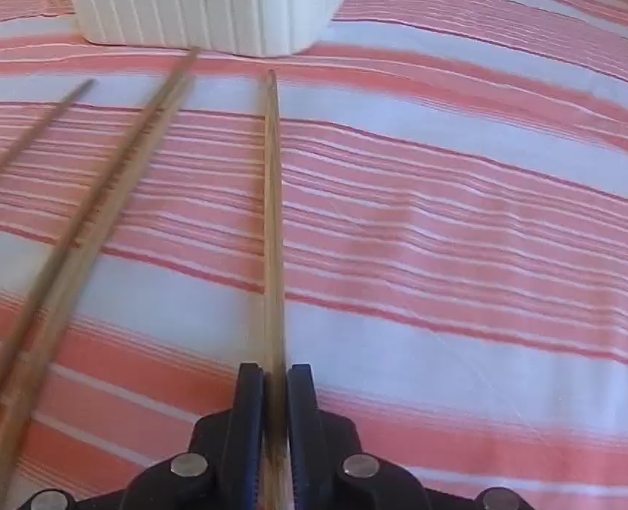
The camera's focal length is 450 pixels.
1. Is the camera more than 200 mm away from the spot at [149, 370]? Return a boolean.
False
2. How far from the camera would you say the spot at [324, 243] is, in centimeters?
15.5 cm.
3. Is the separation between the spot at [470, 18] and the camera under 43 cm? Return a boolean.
True
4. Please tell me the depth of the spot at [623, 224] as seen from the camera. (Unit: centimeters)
16.3 cm.
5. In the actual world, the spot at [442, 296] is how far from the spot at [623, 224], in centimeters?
9.8 cm.
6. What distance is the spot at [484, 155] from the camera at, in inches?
7.1 in.
